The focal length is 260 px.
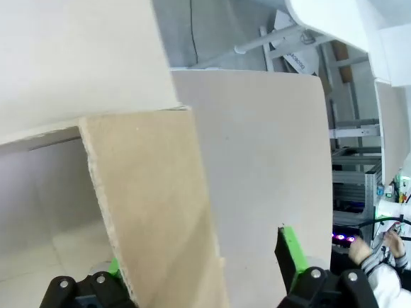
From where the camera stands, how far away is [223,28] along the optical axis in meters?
1.348

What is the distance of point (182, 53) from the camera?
120.3 cm

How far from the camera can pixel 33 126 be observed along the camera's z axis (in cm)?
13.5

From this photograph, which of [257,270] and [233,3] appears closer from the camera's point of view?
[257,270]

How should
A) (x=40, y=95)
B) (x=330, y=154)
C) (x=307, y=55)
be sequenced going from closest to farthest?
(x=40, y=95), (x=330, y=154), (x=307, y=55)

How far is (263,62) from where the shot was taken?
1529 mm

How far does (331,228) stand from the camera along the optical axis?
54.4cm

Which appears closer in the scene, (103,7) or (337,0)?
(103,7)

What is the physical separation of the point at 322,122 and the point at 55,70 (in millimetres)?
509

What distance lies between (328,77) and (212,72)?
2.136m

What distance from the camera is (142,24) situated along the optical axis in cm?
18.6

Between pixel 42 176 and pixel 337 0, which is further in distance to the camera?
pixel 337 0

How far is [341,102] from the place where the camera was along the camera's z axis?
2.212 m

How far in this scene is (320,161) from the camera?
0.503m

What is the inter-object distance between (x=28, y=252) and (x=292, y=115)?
1.472ft

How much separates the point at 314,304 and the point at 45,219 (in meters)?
0.240

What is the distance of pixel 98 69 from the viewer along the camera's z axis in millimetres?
162

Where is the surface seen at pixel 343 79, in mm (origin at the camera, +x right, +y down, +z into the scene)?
(1398, -764, 2276)

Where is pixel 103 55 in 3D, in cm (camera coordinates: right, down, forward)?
(-7.3, -7.1, 16.5)

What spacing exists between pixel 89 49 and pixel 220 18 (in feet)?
4.539

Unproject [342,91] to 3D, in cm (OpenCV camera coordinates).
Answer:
(135.8, -62.6, 224.5)

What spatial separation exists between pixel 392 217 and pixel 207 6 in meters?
1.568

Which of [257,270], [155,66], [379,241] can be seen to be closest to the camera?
[155,66]
